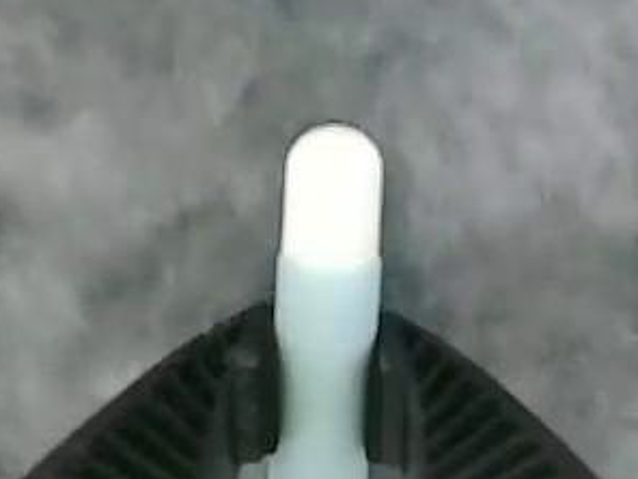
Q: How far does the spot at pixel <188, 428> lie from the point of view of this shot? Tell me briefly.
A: About 109 mm.
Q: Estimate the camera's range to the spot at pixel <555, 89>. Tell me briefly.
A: About 108 mm from the camera.
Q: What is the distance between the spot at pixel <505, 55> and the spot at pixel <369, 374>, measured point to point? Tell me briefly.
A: Estimated: 42 mm.
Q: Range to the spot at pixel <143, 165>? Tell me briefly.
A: About 115 mm.
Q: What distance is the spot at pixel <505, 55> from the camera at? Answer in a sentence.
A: I'd estimate 108 mm.
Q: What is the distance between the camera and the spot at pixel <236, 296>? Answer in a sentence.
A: The depth is 120 mm.
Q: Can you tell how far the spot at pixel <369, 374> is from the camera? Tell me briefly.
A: Close to 120 mm.
